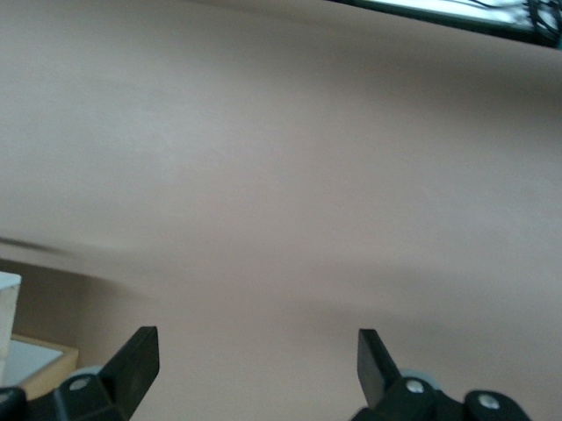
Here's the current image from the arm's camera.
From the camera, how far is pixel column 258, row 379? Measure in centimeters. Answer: Close to 48.3cm.
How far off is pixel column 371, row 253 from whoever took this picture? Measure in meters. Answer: That's 0.467m.
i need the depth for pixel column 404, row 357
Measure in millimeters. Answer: It's 472mm away.
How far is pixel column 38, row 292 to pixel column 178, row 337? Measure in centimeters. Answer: About 21.8cm.
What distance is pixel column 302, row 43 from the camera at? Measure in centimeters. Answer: About 45.6cm.
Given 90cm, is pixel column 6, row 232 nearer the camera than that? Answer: Yes
